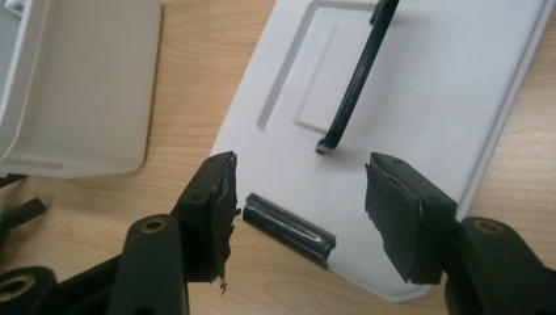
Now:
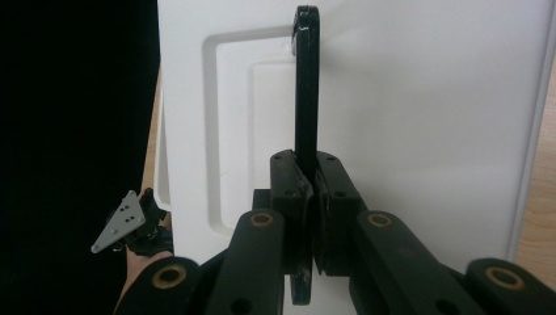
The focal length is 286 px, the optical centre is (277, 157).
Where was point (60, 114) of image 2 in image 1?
out of view
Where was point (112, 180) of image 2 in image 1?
out of view
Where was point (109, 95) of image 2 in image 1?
out of view
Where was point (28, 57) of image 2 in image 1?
out of view
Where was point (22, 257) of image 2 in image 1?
out of view
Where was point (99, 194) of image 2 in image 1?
out of view
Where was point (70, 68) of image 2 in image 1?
out of view
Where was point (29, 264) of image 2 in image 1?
out of view
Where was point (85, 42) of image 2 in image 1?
out of view
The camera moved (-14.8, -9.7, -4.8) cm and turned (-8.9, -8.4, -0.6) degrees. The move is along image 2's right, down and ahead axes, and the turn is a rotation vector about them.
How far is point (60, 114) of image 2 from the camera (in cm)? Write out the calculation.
In image 1: out of view, so can't triangulate
Depth: about 101.9 cm
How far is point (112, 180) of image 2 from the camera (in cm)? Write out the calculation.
In image 1: out of view, so can't triangulate
Depth: about 114.9 cm
